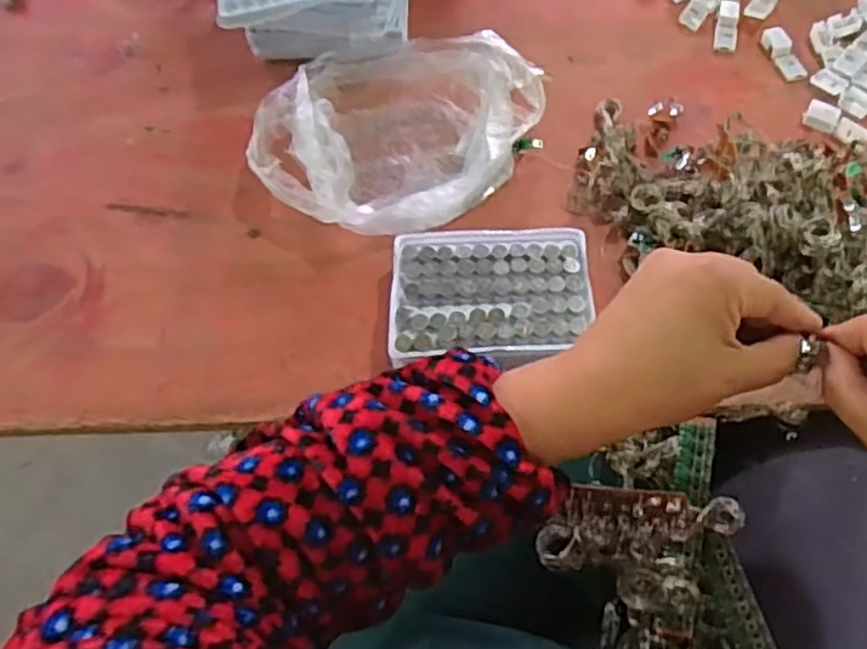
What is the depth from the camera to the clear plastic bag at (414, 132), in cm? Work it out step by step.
Opposite edges: (246, 158), (544, 109)
True span across the view ≈ 23.0 cm
Span in the image = √((544 - 246)² + (158 - 109)²) = 302 px
Focal length ≈ 740 px
Depth = focal length × true span / span in the image = 740 × 23.0 / 302 = 56.4 cm
